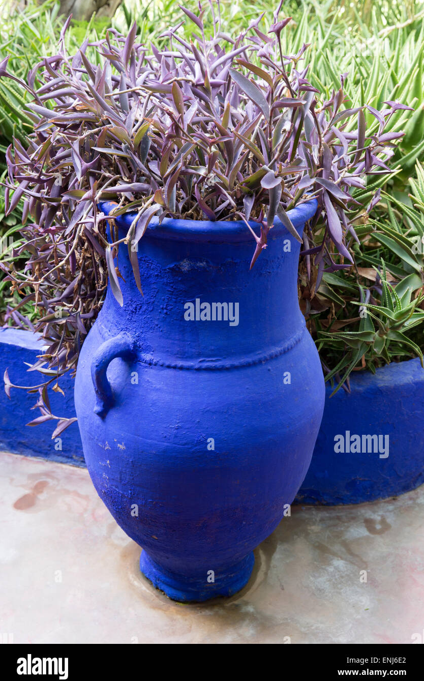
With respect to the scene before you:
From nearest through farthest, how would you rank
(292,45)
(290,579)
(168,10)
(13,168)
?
(13,168)
(290,579)
(292,45)
(168,10)

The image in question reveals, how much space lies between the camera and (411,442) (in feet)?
7.11

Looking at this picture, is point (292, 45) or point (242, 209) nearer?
point (242, 209)

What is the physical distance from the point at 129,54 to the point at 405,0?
3.89 meters

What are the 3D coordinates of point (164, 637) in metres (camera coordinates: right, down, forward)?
(-0.13, 0.79, 1.70)

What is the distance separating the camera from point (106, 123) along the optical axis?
137 cm

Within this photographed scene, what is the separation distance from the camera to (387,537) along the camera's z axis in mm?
2077

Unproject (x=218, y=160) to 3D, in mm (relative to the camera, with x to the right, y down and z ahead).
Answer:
(14, -372, 1323)

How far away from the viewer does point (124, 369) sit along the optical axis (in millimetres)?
1452

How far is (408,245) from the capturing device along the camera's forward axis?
2.10 metres

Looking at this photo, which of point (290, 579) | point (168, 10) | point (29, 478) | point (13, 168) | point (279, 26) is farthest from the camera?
point (168, 10)

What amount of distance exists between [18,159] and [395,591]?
5.20 feet

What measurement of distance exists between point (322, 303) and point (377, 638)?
3.11 ft

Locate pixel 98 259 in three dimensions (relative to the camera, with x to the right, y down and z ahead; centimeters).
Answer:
(-26, -19, 148)

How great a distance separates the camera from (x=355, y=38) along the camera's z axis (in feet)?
11.6

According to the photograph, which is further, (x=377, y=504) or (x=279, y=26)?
(x=377, y=504)

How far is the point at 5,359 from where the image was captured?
2.28 meters

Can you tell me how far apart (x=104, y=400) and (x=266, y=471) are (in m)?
0.40

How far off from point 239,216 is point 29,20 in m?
2.47

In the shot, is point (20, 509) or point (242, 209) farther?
point (20, 509)

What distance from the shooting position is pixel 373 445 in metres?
2.13

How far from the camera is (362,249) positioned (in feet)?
7.39

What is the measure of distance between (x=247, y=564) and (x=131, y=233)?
3.57 ft
